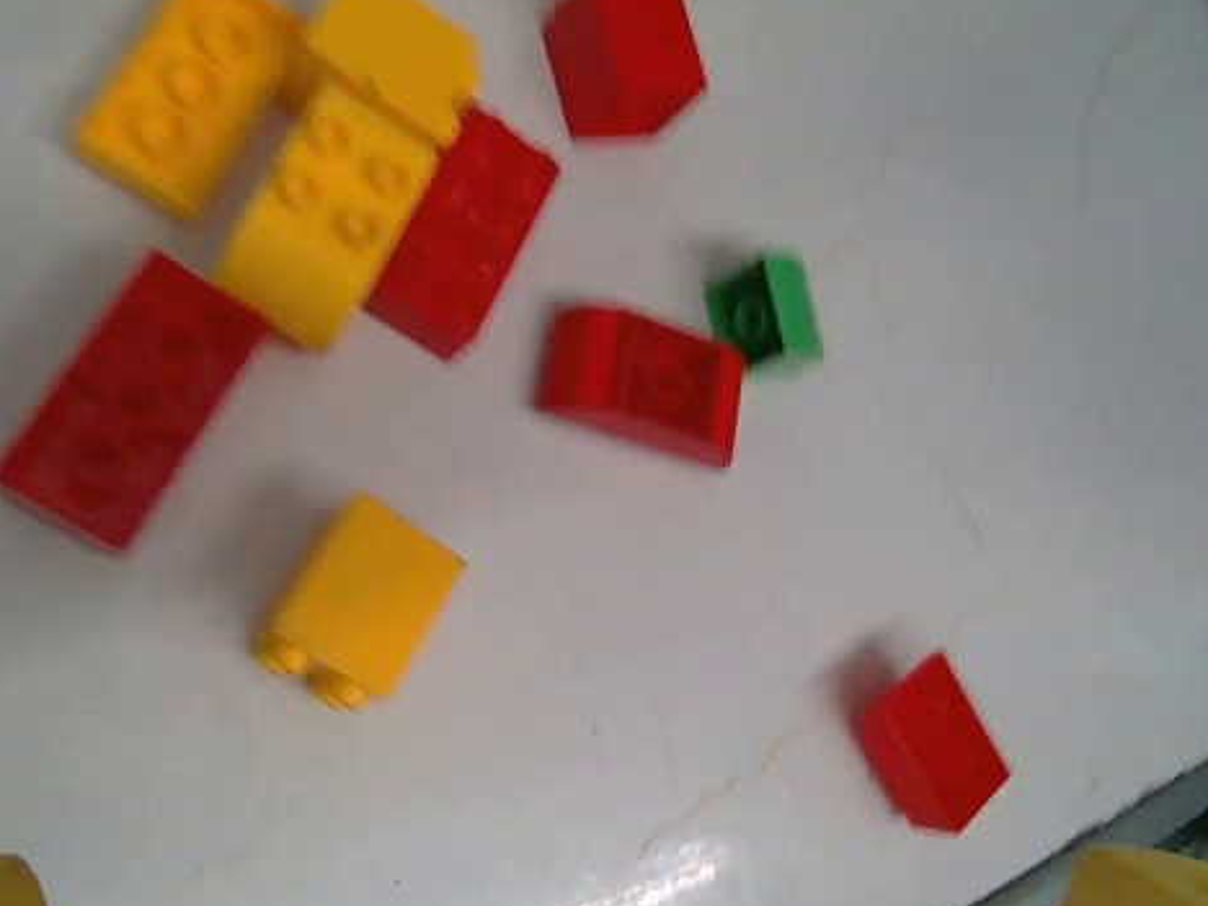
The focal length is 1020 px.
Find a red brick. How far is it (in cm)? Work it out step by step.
Pixel: (930, 742)
Endpoints: (895, 689), (970, 818)
Size in the image = sqrt((970 - 895)**2 + (818 - 689)**2) = 149 px
True size ~ 4.7 cm
Depth = focal length * true size / size in the image = 1020 * 4.7 / 149 = 32.2 cm
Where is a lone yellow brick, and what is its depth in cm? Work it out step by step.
Pixel: (357, 602)
Endpoints: (310, 686), (412, 528)
Size in the image = sqrt((412 - 310)**2 + (686 - 528)**2) = 188 px
True size ~ 4.5 cm
Depth = focal length * true size / size in the image = 1020 * 4.5 / 188 = 24.4 cm
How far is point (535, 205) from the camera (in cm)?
27.7
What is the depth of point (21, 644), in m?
0.23
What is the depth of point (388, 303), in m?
0.26
